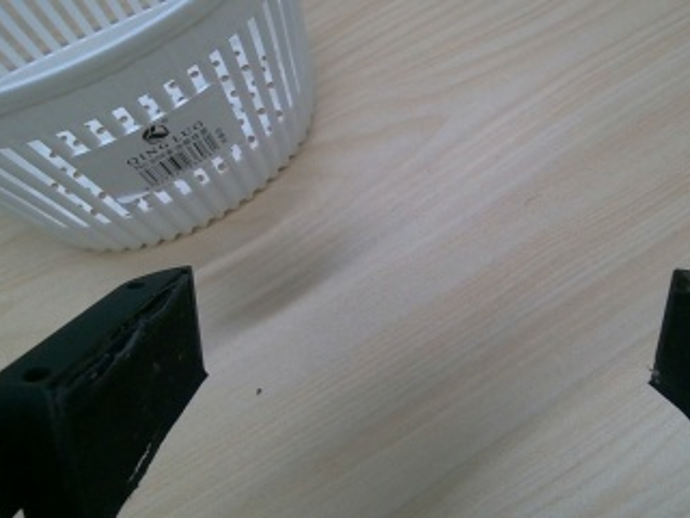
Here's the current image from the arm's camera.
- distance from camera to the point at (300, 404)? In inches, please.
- around 7.2 in
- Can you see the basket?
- yep
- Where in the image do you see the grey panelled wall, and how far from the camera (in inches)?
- grey panelled wall not found
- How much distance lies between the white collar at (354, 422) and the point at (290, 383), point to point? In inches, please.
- can't see any white collar
